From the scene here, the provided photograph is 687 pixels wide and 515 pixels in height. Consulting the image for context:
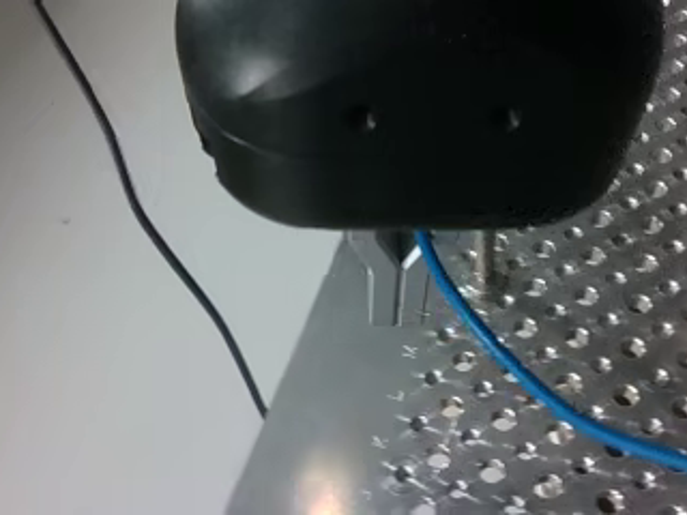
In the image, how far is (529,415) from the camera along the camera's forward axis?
0.801ft

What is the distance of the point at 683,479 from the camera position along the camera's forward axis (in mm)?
220

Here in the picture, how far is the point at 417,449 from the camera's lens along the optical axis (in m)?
0.245

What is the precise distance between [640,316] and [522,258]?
5.3 centimetres

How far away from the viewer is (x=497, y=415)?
0.807 ft

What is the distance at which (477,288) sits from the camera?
0.280 metres

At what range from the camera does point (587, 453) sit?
232 mm

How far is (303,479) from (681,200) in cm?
19.8

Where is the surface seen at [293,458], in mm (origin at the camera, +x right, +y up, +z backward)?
(-20, -79, -253)

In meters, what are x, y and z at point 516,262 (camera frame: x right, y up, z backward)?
(0.075, -0.002, -0.283)

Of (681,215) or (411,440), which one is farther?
(681,215)

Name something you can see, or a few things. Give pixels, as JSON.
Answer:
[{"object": "cable", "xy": [520, 372]}, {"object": "thin black wire", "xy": [153, 234]}]

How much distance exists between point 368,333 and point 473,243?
63 millimetres

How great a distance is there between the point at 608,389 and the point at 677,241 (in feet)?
0.247

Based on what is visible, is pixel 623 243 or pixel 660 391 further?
pixel 623 243

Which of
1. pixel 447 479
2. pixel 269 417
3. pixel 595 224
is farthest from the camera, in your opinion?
pixel 595 224

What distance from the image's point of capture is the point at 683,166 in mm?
293

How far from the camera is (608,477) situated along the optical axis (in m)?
0.226
